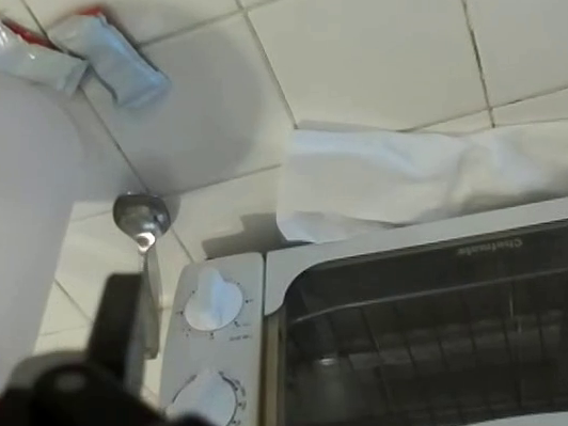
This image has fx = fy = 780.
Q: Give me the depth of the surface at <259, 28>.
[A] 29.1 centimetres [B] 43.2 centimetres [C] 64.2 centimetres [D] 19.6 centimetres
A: B
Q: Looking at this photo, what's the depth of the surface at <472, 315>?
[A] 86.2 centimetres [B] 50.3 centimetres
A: B
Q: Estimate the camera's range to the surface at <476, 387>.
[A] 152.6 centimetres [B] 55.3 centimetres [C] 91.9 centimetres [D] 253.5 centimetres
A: B
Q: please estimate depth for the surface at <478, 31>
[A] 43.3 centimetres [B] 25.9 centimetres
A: A
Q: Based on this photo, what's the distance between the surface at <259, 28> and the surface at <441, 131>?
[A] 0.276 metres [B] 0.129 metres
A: B
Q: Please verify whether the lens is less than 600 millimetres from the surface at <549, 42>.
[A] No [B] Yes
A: B
